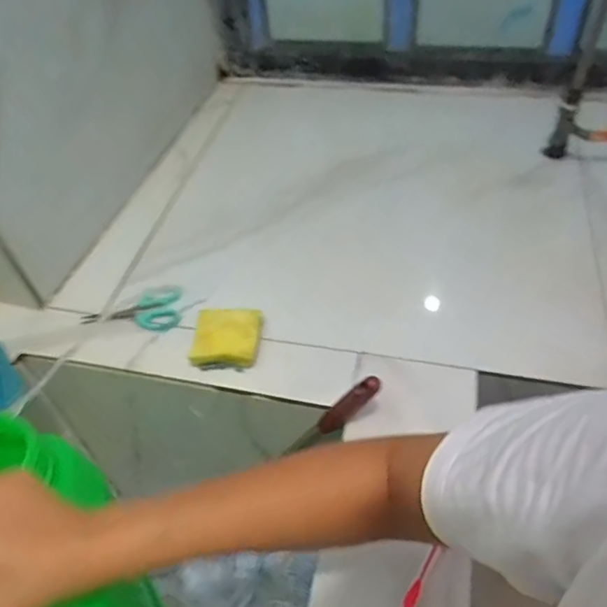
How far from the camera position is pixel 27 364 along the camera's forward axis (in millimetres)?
655

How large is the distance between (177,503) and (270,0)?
3.000ft

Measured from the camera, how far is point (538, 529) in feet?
0.705

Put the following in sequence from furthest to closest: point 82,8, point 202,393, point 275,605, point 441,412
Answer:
point 275,605
point 82,8
point 202,393
point 441,412

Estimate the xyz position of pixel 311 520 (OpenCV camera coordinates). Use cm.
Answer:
(0.5, 13.4, 33.3)

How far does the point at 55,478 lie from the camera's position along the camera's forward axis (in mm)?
406

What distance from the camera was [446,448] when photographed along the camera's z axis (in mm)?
305

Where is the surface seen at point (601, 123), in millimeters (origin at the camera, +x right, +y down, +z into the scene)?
(620, -374, 1120)

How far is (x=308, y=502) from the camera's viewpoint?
1.104 ft

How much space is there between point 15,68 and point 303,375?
470mm

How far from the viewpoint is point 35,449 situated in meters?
0.396

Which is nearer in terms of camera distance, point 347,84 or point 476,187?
point 476,187

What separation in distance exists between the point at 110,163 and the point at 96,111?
0.074 m

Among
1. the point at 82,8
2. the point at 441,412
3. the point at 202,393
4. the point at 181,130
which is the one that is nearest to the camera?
the point at 441,412

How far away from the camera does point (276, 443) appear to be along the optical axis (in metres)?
0.620

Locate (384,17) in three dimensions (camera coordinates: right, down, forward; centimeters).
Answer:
(13.3, -47.3, 89.0)

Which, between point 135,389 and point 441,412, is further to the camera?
point 135,389

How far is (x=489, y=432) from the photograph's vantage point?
0.288 meters

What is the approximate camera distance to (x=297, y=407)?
1.890 ft

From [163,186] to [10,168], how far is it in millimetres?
275

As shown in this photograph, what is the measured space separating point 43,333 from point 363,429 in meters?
0.407

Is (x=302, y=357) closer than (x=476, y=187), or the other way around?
(x=302, y=357)

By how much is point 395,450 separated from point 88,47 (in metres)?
0.670
